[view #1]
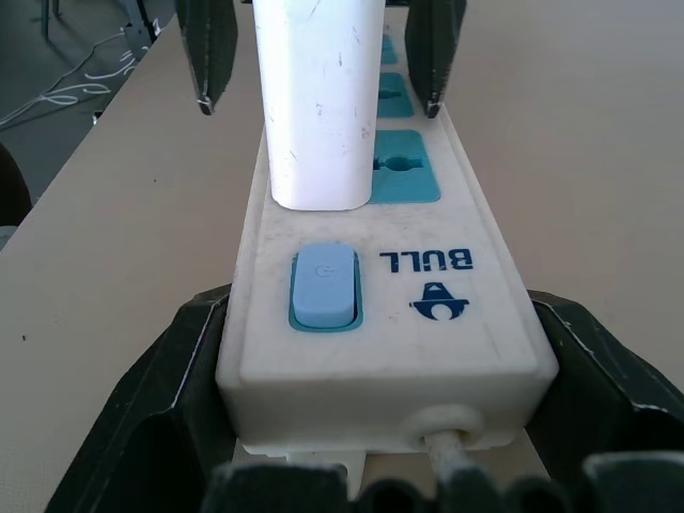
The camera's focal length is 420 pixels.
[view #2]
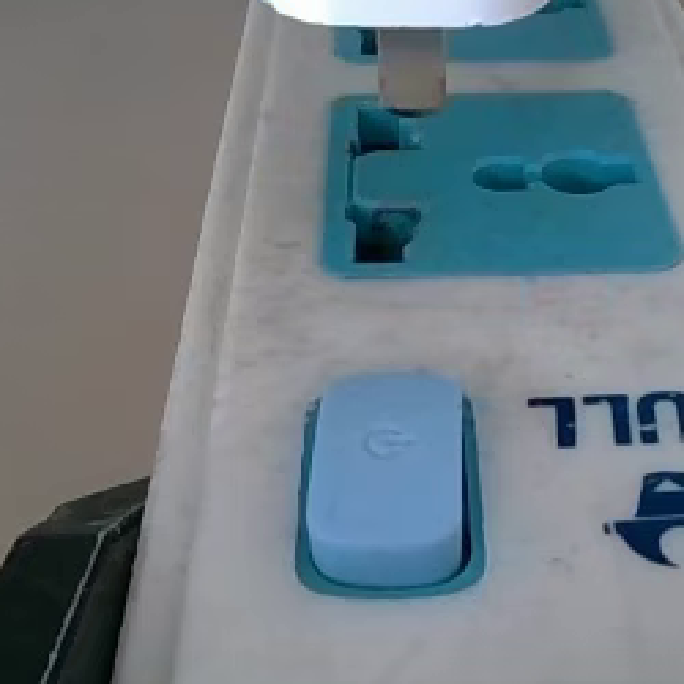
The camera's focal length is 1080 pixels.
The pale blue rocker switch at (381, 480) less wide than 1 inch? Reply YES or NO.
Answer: YES
